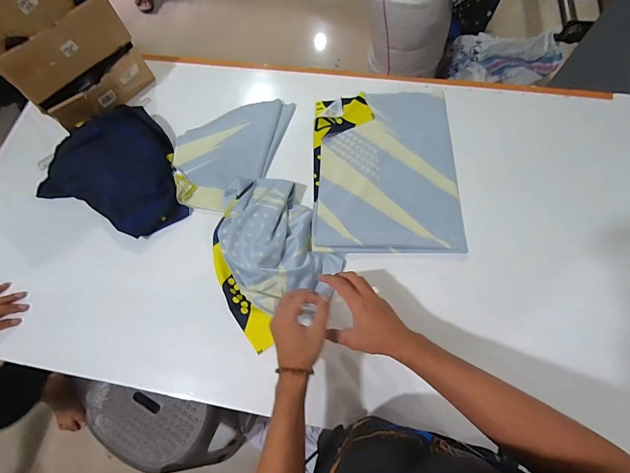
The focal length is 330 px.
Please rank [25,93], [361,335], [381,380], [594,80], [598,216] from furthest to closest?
[594,80]
[598,216]
[25,93]
[381,380]
[361,335]

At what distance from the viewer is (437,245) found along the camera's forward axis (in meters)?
0.62

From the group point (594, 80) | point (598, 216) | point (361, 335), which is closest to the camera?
point (361, 335)

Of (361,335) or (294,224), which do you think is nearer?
(361,335)

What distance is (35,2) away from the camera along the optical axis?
1.920 feet

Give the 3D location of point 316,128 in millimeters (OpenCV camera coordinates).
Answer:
(4, -253, 762)

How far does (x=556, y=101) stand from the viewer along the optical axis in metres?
0.77

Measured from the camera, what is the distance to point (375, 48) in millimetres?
1331

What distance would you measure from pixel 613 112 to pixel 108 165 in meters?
1.16

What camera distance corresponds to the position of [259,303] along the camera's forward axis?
24.12 inches

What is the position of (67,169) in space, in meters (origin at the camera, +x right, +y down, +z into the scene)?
(-0.560, -0.152, 0.739)

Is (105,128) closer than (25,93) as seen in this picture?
No

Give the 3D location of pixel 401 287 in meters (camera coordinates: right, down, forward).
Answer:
(0.163, 0.097, 0.619)

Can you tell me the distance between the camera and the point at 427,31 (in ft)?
4.01

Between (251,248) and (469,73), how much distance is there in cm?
134.3

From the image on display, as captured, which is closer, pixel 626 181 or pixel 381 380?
pixel 381 380

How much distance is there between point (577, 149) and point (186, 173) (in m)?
0.90

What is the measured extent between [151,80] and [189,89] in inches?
3.65

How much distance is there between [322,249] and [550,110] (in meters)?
0.63

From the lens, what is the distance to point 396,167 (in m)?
0.70

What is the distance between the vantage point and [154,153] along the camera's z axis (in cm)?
74.8

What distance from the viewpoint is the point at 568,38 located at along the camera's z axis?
131.2 centimetres

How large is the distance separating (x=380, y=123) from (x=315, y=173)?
0.643 feet
